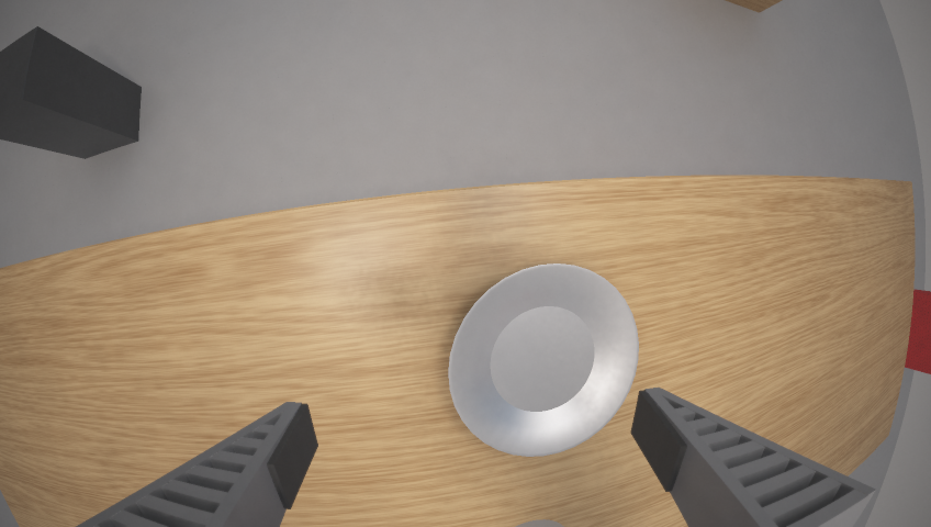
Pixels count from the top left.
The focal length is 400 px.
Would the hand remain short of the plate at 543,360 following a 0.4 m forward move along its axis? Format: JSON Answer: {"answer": false}
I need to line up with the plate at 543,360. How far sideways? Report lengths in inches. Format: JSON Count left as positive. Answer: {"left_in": -2.8}
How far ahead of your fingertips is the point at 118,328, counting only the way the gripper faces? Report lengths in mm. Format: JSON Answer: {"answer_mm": 184}
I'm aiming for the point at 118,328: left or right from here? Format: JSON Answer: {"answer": "left"}
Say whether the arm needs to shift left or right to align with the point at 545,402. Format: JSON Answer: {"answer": "right"}
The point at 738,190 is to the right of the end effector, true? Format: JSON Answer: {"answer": true}
